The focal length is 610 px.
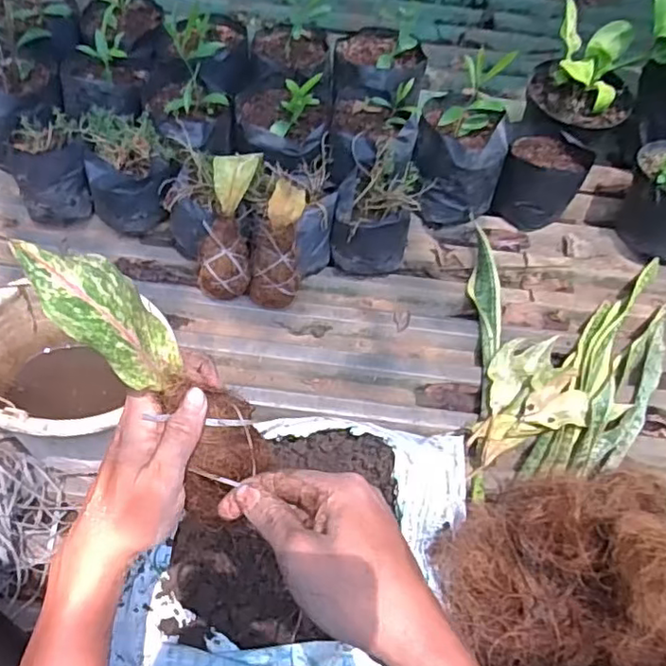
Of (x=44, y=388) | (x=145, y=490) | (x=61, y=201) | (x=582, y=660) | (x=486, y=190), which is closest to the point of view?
(x=145, y=490)

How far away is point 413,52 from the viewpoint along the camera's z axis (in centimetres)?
111.6

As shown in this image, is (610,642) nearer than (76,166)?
Yes

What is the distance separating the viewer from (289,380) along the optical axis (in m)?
0.890

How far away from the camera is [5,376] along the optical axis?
0.739 meters

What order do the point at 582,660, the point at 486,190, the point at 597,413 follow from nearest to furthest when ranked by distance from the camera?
the point at 582,660
the point at 597,413
the point at 486,190

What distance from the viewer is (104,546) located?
348mm

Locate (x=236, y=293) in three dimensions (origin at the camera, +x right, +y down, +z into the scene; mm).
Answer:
(-149, -58, 927)

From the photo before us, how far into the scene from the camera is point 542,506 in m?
0.714

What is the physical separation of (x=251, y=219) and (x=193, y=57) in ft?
0.925

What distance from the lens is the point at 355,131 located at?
1001mm

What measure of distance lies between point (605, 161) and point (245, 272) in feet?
2.650

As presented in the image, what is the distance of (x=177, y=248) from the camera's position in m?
0.987

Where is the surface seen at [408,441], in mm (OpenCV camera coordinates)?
(92, 137, 767)

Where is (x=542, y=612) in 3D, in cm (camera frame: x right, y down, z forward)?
(21.3, 28.8, 63.1)

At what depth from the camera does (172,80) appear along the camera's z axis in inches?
40.92

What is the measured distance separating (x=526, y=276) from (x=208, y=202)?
1.761 ft

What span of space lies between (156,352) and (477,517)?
45.3 centimetres

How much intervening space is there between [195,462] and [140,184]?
2.259 ft

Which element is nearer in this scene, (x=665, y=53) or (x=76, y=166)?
(x=76, y=166)

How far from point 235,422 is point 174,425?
1.78 inches

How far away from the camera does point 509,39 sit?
1458 millimetres
